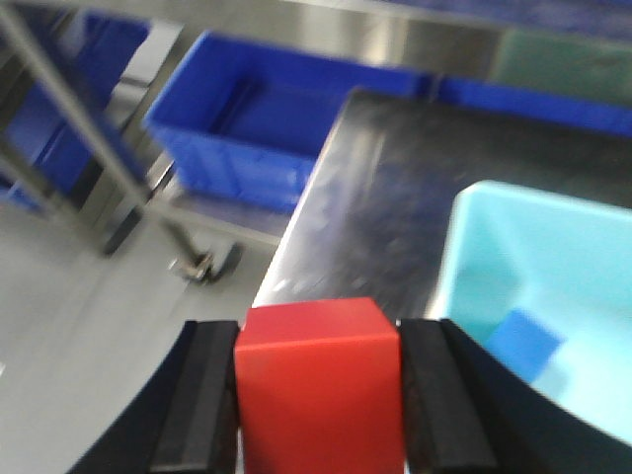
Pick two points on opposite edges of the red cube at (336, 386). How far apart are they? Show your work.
True size ≈ 3.3 cm
Edge pixels: (237, 391), (401, 384)
Size in pixels = √((401 - 237)² + (391 - 384)²) = 164 px
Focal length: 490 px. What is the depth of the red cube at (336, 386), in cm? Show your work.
Distance from the camera = focal length × true size / size in pixels = 490 × 3.3 / 164 = 9.9 cm
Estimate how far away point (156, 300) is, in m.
1.298
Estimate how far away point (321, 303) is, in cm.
12.0
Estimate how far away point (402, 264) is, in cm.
40.1
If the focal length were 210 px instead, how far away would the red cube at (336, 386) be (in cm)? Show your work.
Distance from the camera = focal length × true size / size in pixels = 210 × 3.3 / 164 = 4.2 cm
